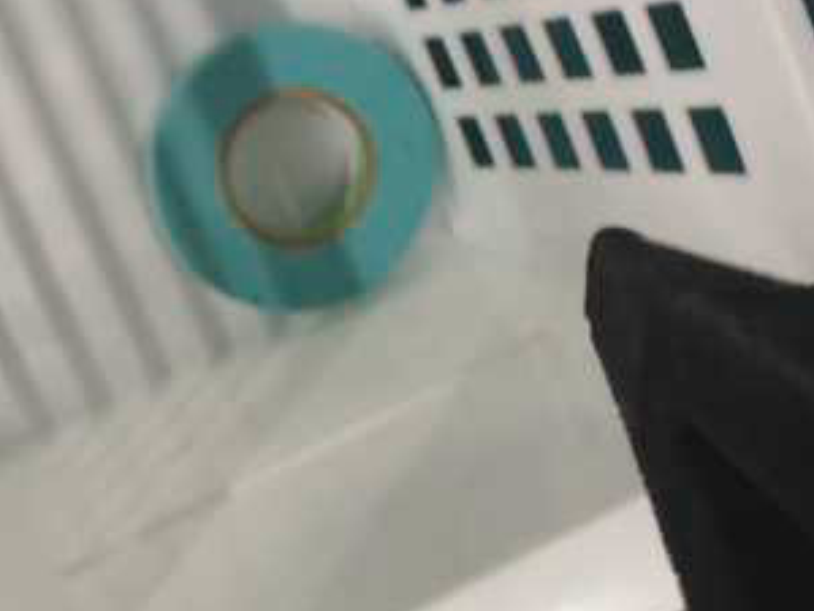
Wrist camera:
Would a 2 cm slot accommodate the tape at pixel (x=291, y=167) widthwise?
No

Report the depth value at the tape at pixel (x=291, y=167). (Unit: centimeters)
Approx. 33.2 cm

